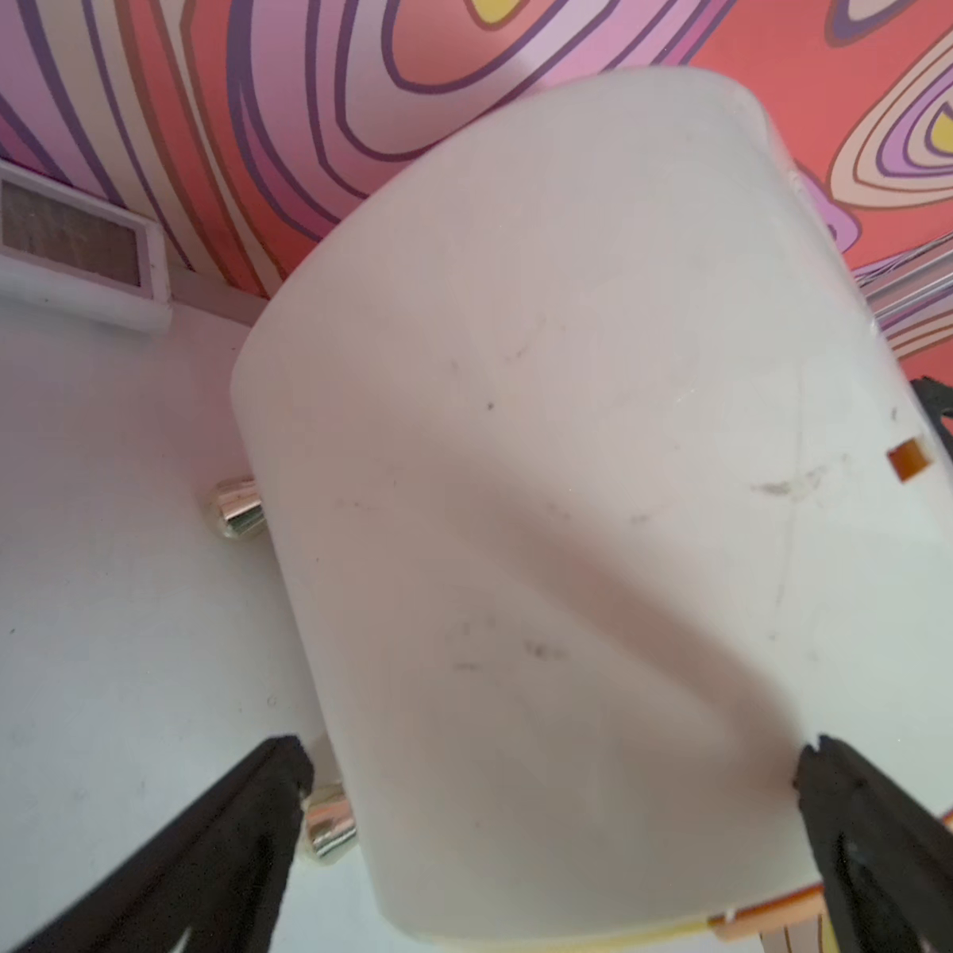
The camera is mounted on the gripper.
**Compute the up-down displacement of the white remote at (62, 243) from the gripper's pointing axis in the gripper's frame.**
up 6.7 cm

**does the gripper need to shift right to line up with the white remote
Answer yes or no.**
no

**What's the distance from my viewpoint to the white remote?**
20.6 cm

